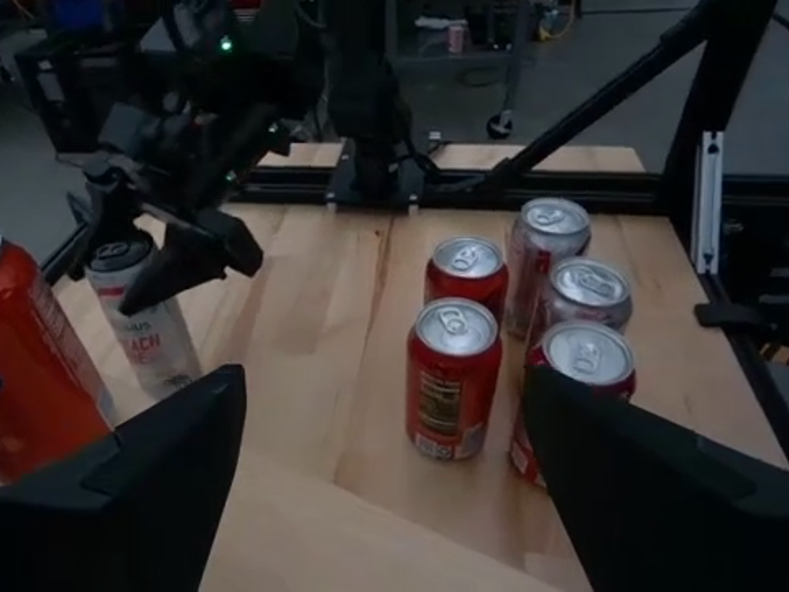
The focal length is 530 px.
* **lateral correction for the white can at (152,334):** left
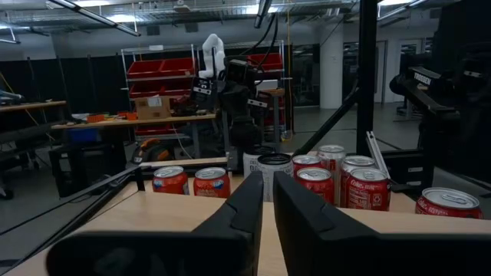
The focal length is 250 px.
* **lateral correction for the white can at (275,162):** right
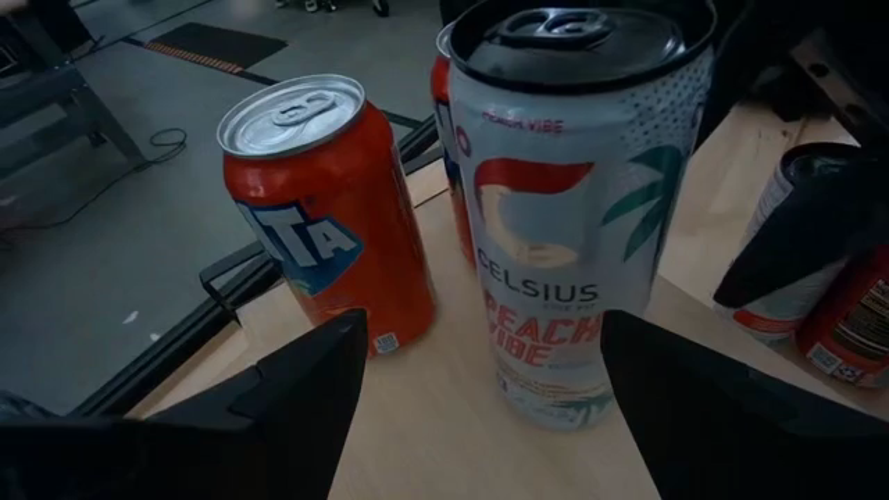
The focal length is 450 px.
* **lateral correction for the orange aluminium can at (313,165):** left
